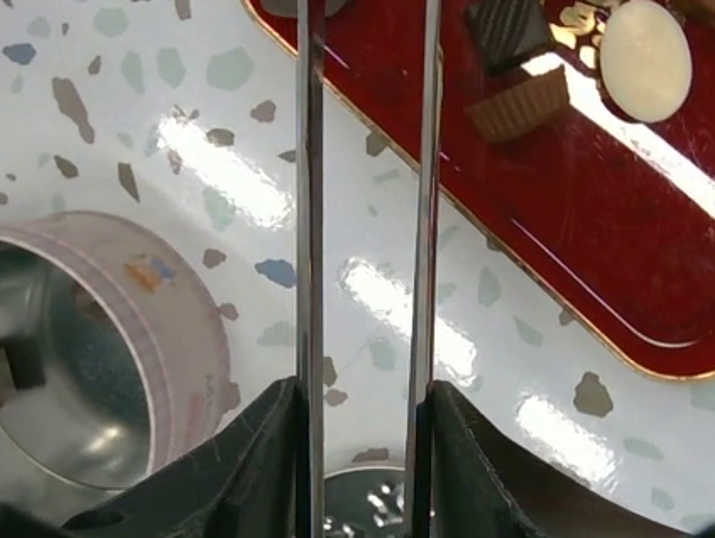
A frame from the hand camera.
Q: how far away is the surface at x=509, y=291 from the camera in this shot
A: 26.6 centimeters.
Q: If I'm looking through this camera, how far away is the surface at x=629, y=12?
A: 22.3 centimeters.
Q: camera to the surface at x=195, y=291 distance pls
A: 28.9 centimeters.
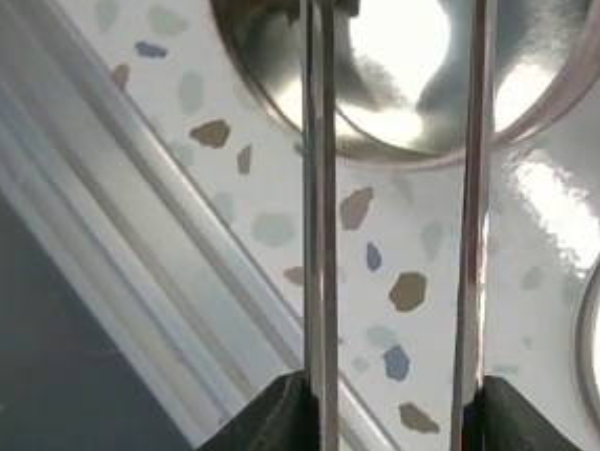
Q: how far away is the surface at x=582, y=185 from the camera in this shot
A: 29.8 centimeters.
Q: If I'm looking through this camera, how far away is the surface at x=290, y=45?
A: 32.2 centimeters.
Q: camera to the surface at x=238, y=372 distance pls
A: 38.4 centimeters.
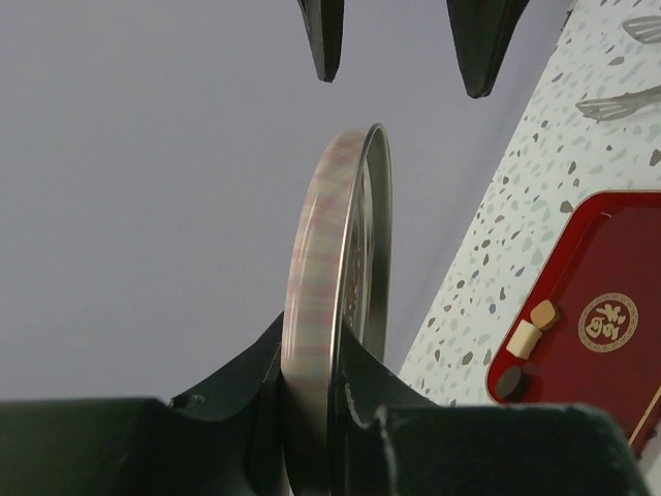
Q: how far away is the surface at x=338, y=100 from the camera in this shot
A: 63.3 centimeters.
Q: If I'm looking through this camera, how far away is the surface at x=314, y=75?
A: 62.1 centimeters.
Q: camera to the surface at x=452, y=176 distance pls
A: 68.5 centimeters.
